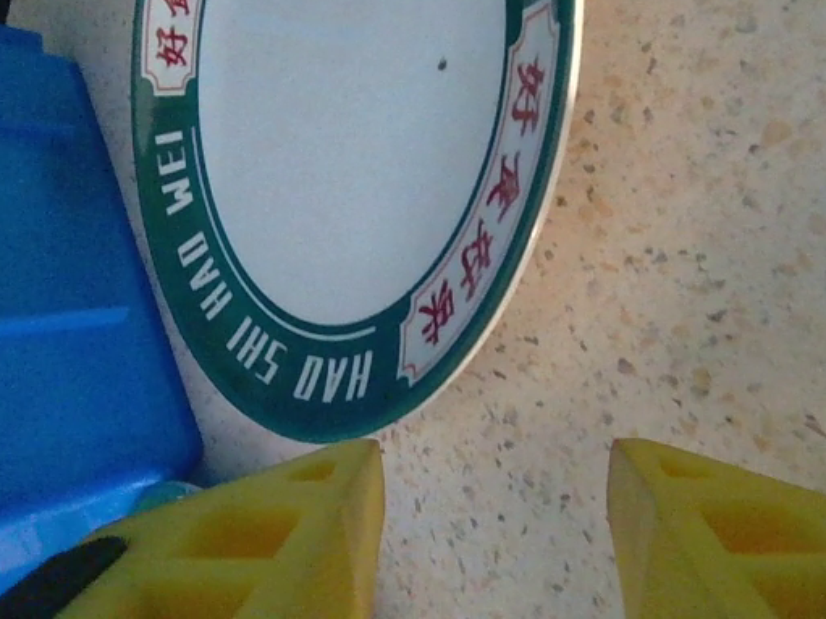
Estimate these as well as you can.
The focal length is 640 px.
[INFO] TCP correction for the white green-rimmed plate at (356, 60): Left 3.4 cm / up 4.2 cm.
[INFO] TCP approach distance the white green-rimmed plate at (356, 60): 9.3 cm.
